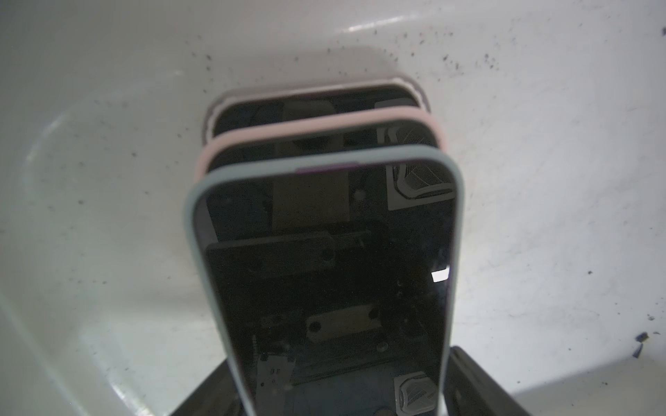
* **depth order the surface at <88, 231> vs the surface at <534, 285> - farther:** The surface at <534, 285>.
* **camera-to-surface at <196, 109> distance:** 7.5 centimeters.
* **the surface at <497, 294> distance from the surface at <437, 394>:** 5.8 centimeters.
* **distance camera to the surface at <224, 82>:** 7.4 centimeters.
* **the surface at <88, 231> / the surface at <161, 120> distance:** 4.6 centimeters.
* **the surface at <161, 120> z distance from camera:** 7.5 centimeters.
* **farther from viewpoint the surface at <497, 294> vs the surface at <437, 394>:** The surface at <497, 294>.
